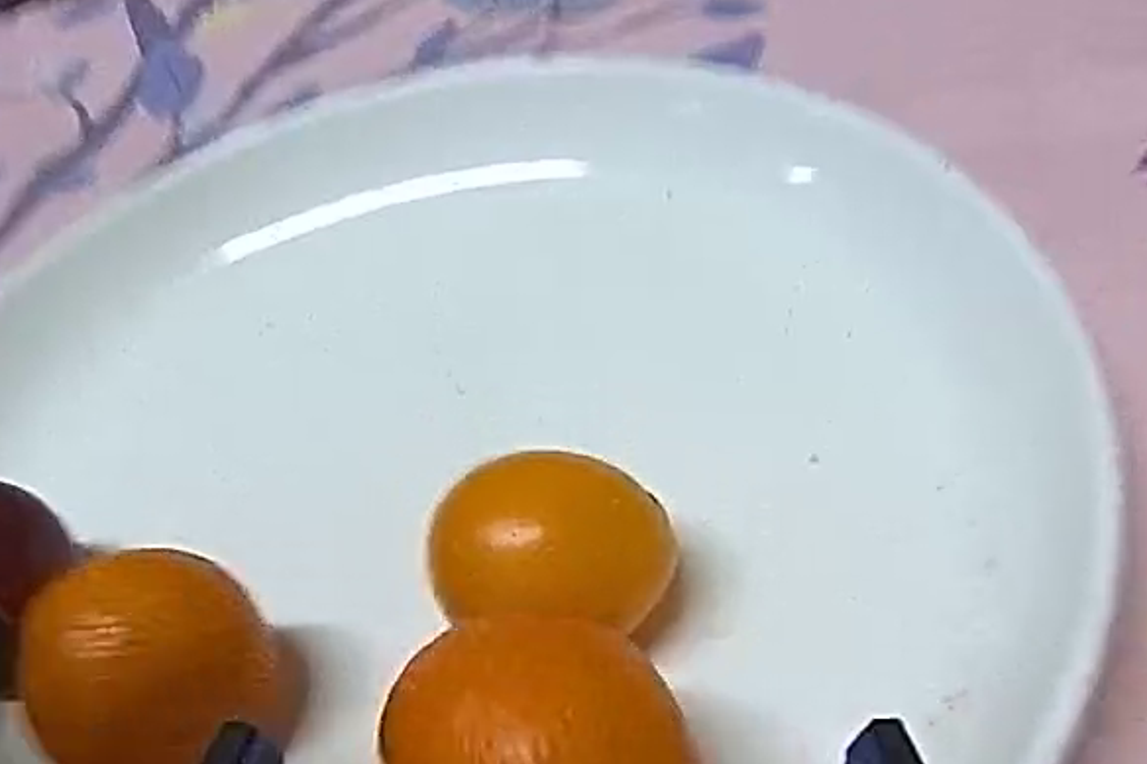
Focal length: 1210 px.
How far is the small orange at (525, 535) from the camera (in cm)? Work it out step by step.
True span: about 3.9 cm
Endpoints: (431, 528), (676, 548)
Apparent span = sqrt((676 - 431)^2 + (548 - 528)^2) = 246 px
Distance = focal length * true span / apparent span = 1210 * 3.9 / 246 = 19.2 cm
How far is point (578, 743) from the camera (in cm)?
14.3
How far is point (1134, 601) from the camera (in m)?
0.184
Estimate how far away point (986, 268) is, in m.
0.209
